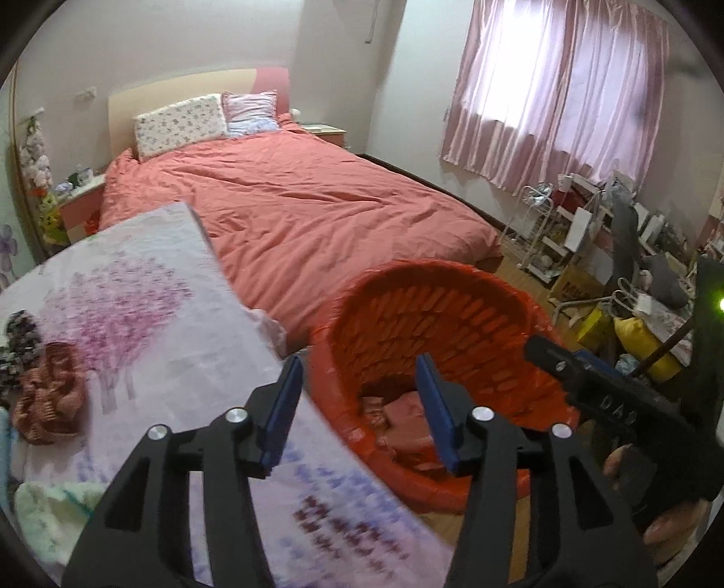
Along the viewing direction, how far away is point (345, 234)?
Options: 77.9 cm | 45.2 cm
77.9 cm
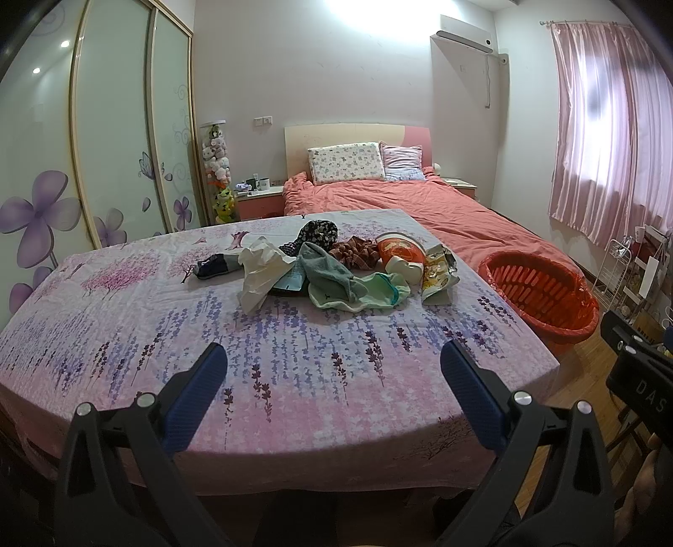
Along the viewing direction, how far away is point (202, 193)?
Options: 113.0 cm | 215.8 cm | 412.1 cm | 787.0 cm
215.8 cm
